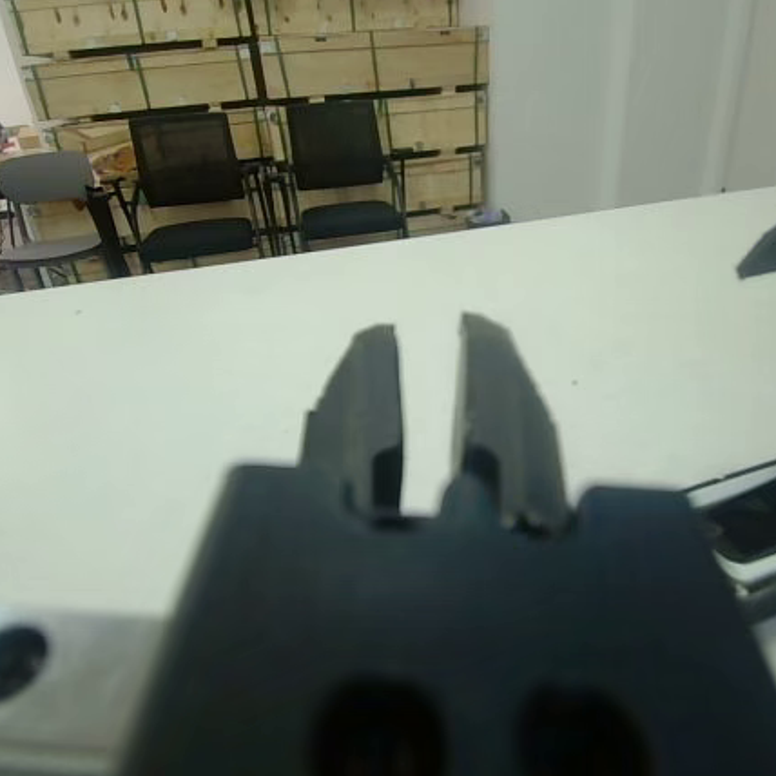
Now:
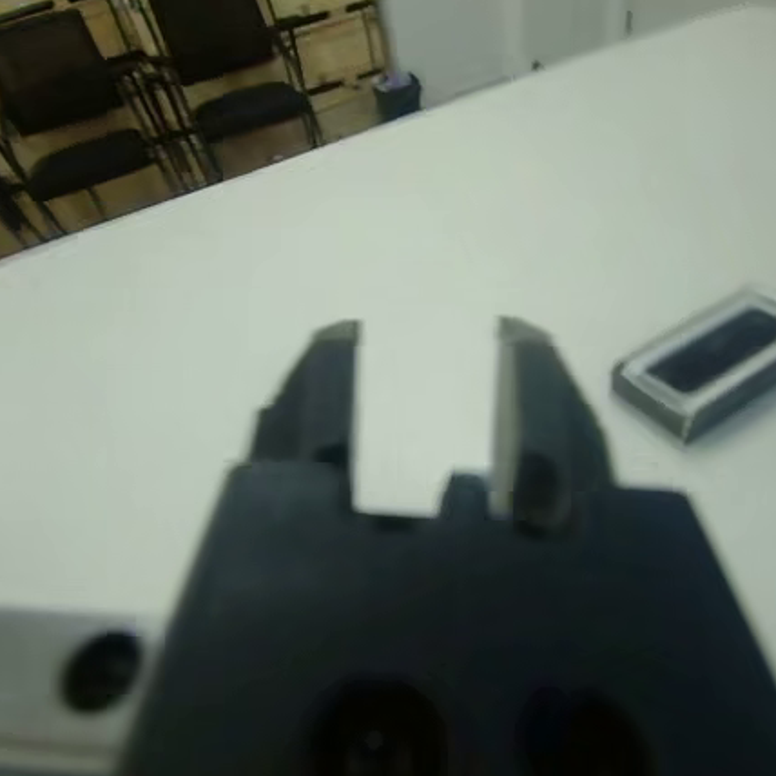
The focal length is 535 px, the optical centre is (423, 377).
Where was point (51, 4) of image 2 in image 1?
[206, 107]
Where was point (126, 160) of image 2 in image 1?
[231, 242]
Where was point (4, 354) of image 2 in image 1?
[21, 368]
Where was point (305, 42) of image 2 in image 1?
[413, 172]
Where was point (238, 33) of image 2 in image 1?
[355, 155]
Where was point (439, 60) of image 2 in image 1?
[534, 203]
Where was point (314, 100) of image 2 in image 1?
[410, 221]
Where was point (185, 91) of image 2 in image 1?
[298, 195]
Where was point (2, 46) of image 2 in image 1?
[154, 130]
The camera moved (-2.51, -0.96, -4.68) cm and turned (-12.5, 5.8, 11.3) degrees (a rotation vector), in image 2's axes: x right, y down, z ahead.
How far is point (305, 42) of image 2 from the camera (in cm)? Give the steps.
In image 1: (413, 172)
Lens distortion: small
With the camera's turn undone = (413, 172) rotated by (12.5, -5.8, -11.3) degrees = (296, 33)
Shift in x = 296 - 305 = -9 px, too small to triangulate
Depth: about 238.0 cm
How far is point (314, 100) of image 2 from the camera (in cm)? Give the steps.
In image 1: (410, 221)
Lens distortion: small
With the camera's turn undone = (410, 221) rotated by (12.5, -5.8, -11.3) degrees = (306, 94)
Shift in x = 306 - 314 = -8 px, too small to triangulate
Depth: about 250.9 cm
